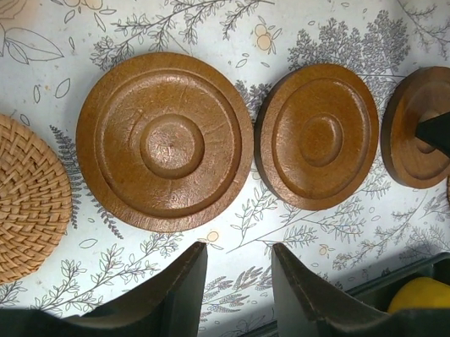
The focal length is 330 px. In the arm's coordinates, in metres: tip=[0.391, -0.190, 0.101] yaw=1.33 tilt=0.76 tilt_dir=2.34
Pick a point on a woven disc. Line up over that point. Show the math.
Woven disc: at (20, 181)
Where the gripper would land: (185, 207)
Error right in the image ≈ -0.089 m
Error up in the image ≈ 0.023 m
Image right, in the arm's axes = (cos(yaw), sin(yaw)) = (cos(1.33), sin(1.33)) = (0.238, 0.971)
Image up, in the arm's axes = (-sin(yaw), cos(yaw)) = (-0.971, 0.238)
Move = error right × image right + error up × image up = -0.089 × (0.238, 0.971) + 0.023 × (-0.971, 0.238) = (-0.044, -0.081) m
Goal = tip + move = (0.391, -0.190) + (-0.044, -0.081) = (0.347, -0.271) m
Distance to move = √((-0.044)² + (-0.081)²) = 0.092 m
Already lined up (within 0.02 m)? 0.092 ≥ 0.02, so no
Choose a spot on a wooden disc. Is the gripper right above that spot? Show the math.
Wooden disc: at (165, 130)
Where the gripper would land: (185, 207)
Error right in the image ≈ -0.010 m
Error up in the image ≈ 0.049 m
Image right, in the arm's axes = (cos(yaw), sin(yaw)) = (cos(1.33), sin(1.33)) = (0.238, 0.971)
Image up, in the arm's axes = (-sin(yaw), cos(yaw)) = (-0.971, 0.238)
Move = error right × image right + error up × image up = -0.010 × (0.238, 0.971) + 0.049 × (-0.971, 0.238) = (-0.050, 0.002) m
Goal = tip + move = (0.391, -0.190) + (-0.050, 0.002) = (0.341, -0.188) m
Distance to move = √((-0.050)² + 0.002²) = 0.050 m
Lined up (within 0.02 m)? 0.050 ≥ 0.02, so no
